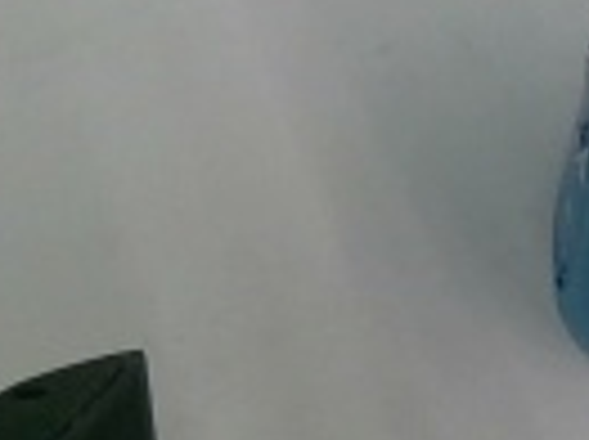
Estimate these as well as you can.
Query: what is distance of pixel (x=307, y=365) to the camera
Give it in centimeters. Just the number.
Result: 21.6
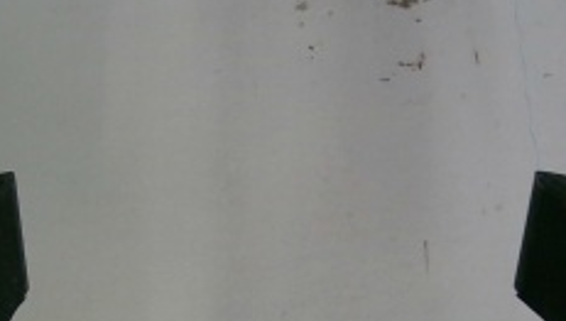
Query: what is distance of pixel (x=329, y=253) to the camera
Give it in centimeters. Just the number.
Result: 26.4
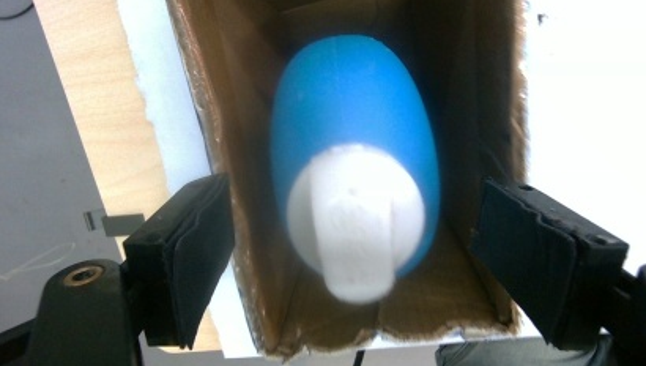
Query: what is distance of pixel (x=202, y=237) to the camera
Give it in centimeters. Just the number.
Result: 8.1
